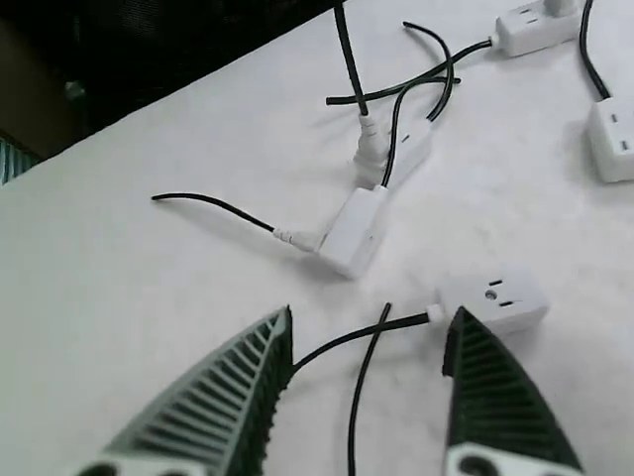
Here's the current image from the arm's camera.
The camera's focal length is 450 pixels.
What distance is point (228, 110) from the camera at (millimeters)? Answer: 379mm
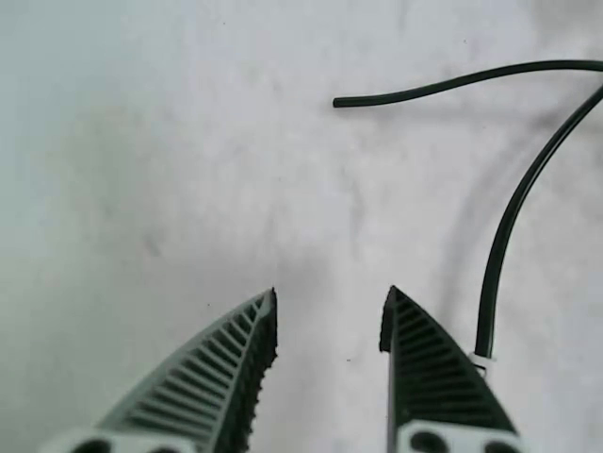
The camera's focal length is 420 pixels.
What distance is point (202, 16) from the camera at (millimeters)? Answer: 192mm
